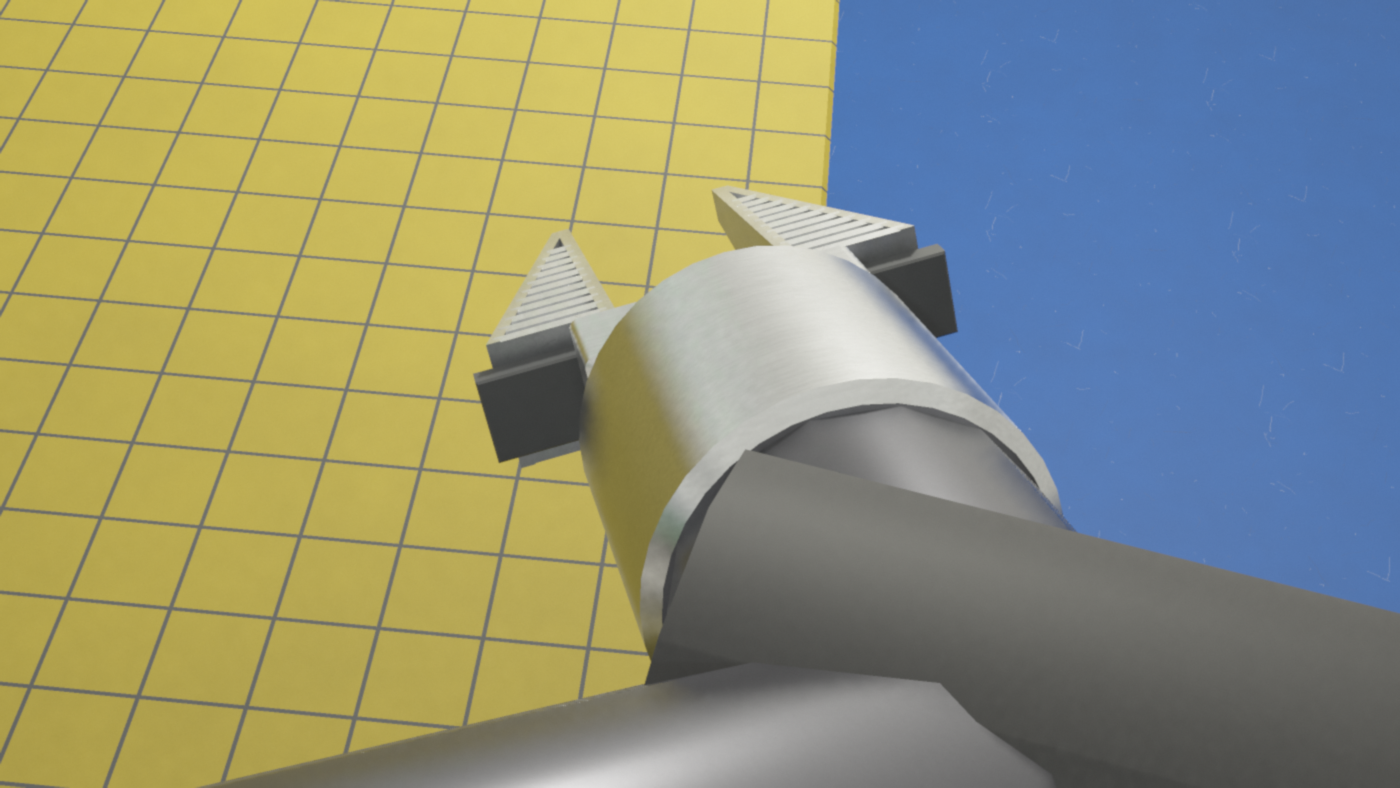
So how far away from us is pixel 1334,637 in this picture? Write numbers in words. Twenty centimetres
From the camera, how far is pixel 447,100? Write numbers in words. Sixty-three centimetres
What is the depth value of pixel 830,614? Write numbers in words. Twenty centimetres
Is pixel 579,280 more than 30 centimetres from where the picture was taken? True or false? True
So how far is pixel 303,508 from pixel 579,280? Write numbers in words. Fourteen centimetres
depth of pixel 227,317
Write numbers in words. Fifty-five centimetres
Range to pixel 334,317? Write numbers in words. Fifty-five centimetres
